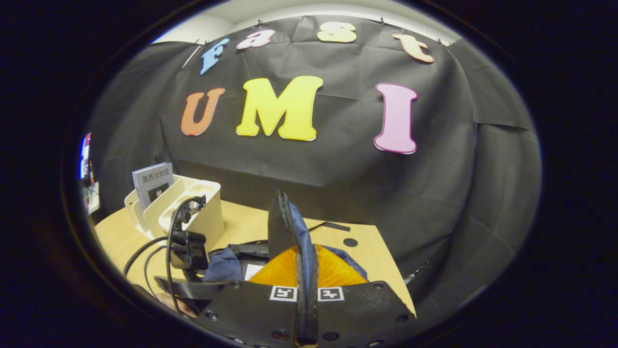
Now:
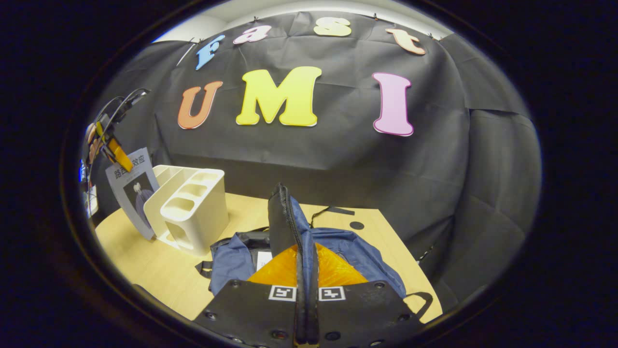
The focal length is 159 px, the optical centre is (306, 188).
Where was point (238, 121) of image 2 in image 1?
[238, 131]
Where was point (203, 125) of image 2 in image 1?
[204, 133]
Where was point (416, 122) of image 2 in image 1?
[420, 138]
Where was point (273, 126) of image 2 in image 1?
[272, 139]
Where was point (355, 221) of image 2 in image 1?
[349, 237]
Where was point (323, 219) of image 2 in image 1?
[317, 234]
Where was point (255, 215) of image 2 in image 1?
[250, 227]
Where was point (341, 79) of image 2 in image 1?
[343, 91]
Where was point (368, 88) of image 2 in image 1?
[371, 101]
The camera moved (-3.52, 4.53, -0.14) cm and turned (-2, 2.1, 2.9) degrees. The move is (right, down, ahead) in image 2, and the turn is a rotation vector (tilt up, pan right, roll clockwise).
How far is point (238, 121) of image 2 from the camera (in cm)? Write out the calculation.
Match in image 1: (238, 131)
Lens distortion: too large to triangulate
Depth by eye ≈ 58.1 cm
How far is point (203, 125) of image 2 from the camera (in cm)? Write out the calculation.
Match in image 1: (204, 133)
Lens distortion: too large to triangulate
Depth by eye ≈ 59.0 cm
